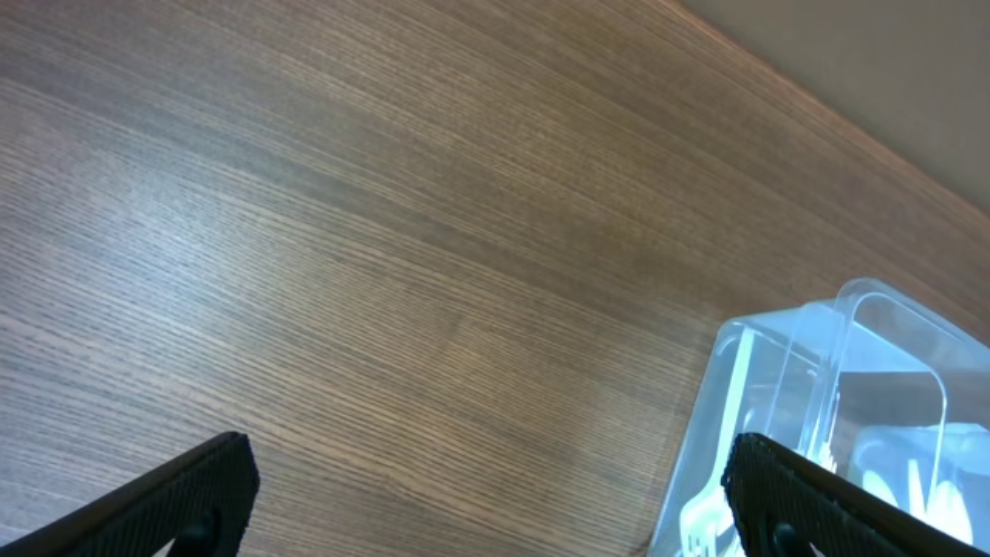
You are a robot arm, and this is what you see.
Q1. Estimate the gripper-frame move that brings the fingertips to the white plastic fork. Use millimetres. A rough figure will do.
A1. right 132 millimetres; down 198 millimetres; forward 145 millimetres

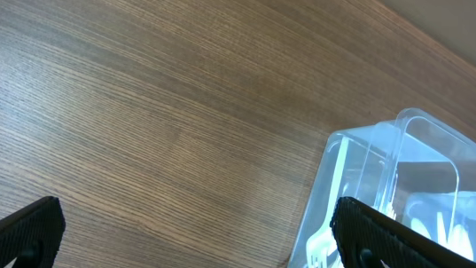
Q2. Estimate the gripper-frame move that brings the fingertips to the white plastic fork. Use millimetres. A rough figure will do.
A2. right 132 millimetres; down 198 millimetres; forward 145 millimetres

